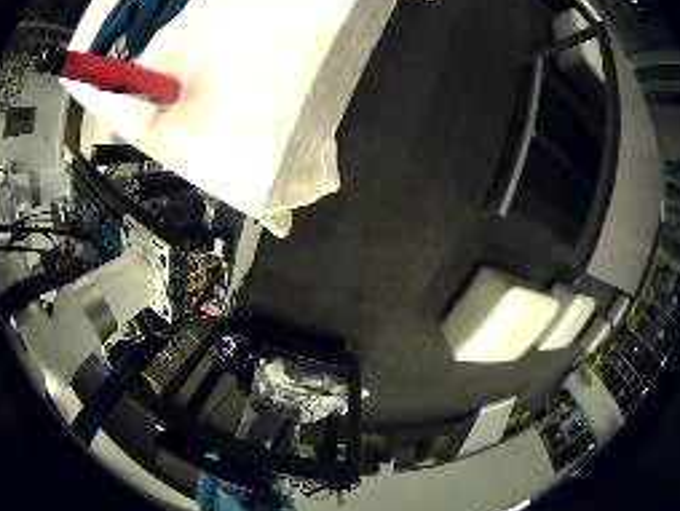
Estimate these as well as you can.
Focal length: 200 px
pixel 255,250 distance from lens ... 103.8 centimetres
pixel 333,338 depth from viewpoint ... 135.3 centimetres
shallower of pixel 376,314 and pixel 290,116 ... Pixel 290,116
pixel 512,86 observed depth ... 62.0 centimetres
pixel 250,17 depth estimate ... 15.0 centimetres
